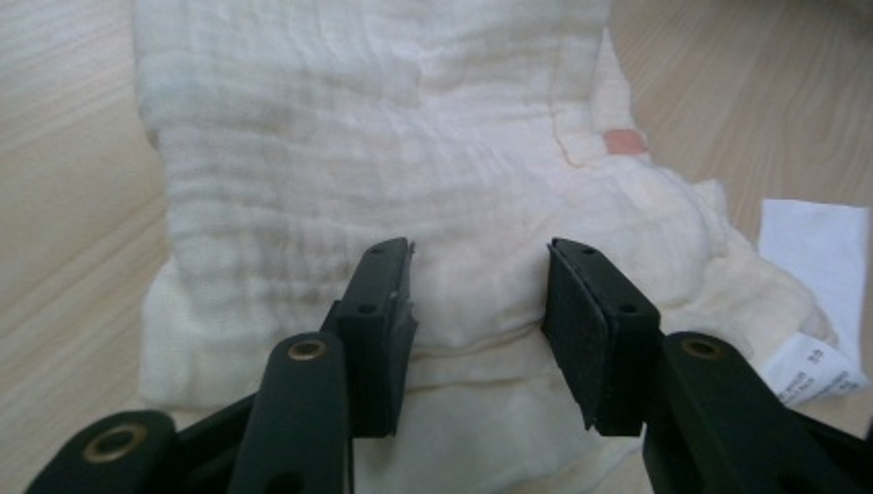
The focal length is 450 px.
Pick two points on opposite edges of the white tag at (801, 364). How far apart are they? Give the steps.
Actual size ≈ 1.7 cm
Opposite edges: (782, 345), (830, 393)
Size in pixels = √((830 − 782)² + (393 − 345)²) = 68 px
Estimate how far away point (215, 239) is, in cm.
9.1
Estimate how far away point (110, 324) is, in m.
0.103
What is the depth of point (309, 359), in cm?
6.8
